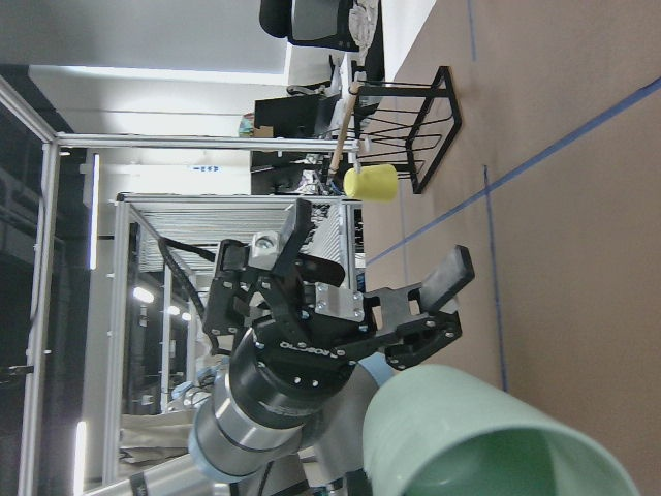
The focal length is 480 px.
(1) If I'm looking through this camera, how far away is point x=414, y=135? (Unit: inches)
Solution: approximately 39.2 inches
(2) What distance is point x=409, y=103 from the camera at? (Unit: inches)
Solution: approximately 40.9 inches
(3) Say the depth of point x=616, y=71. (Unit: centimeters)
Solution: approximately 44.6 centimeters
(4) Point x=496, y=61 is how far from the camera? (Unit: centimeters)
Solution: approximately 66.8 centimeters
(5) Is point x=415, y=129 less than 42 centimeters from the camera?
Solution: nope
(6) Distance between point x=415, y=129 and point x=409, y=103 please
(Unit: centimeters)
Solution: approximately 9.0 centimeters
